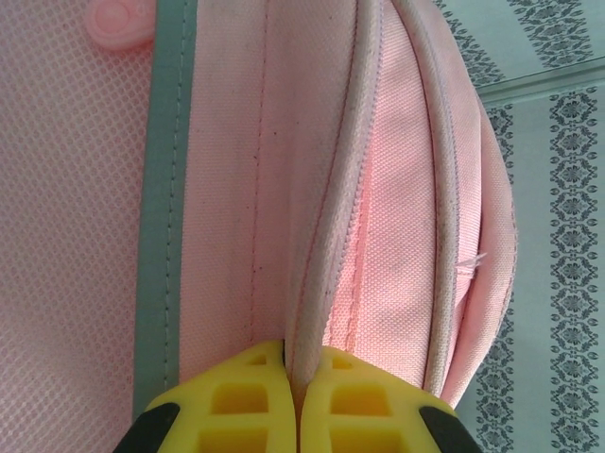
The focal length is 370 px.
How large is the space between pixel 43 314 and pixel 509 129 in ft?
2.806

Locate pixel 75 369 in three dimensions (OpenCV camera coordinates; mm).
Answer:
(-59, 37, 98)

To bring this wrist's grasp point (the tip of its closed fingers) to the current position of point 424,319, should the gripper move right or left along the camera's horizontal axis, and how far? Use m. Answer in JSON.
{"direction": "right", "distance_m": 0.037}

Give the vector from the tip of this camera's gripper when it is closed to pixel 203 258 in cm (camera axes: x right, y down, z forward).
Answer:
(-2.4, -2.7, 0.0)

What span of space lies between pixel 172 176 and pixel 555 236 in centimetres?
79.3

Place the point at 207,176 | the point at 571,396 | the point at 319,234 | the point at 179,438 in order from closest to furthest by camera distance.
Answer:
1. the point at 179,438
2. the point at 319,234
3. the point at 207,176
4. the point at 571,396

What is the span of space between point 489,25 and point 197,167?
611 mm

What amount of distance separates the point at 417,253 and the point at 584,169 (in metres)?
0.751

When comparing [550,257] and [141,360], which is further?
[550,257]

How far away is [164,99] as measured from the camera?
0.313 ft

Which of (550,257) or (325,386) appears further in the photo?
(550,257)

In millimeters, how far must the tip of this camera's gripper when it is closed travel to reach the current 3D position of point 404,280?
38

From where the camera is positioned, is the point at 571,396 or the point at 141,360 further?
the point at 571,396

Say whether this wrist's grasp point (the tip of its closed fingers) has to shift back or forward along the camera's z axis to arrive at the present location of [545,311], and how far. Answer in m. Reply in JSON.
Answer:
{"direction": "forward", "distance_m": 0.607}

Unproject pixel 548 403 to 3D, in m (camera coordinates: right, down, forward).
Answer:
(0.477, 0.329, 0.694)

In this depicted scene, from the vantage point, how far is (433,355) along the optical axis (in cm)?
11.1

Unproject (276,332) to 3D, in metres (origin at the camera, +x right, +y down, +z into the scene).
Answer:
(-0.005, 0.025, 0.090)

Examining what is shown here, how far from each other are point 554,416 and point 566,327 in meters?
0.172

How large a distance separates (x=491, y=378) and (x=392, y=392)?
840 mm

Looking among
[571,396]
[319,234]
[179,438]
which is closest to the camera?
[179,438]

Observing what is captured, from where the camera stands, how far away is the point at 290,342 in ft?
0.248

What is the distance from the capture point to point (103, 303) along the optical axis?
0.099m

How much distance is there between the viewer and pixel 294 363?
78 mm

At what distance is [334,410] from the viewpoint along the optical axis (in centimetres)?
7.4

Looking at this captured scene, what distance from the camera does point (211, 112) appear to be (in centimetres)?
9.7

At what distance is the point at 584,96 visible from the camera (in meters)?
0.671

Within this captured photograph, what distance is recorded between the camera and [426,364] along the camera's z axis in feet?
0.366
